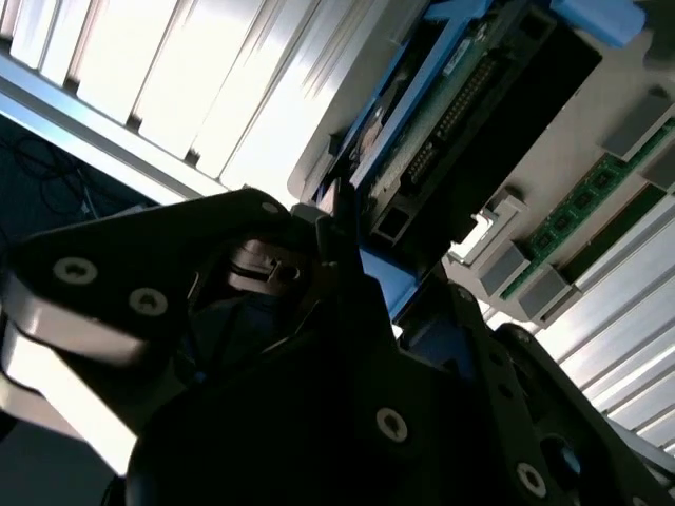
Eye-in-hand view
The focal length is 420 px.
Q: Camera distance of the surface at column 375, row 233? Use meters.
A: The surface at column 375, row 233 sits about 0.113 meters away.
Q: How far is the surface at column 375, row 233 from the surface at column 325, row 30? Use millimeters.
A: Best guess: 163 millimeters.
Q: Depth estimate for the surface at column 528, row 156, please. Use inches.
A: Close to 9.8 inches.
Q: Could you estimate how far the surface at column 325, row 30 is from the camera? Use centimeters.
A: It's about 22.7 centimeters away.
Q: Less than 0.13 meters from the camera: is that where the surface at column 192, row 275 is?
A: yes
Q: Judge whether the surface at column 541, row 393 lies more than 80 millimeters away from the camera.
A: yes
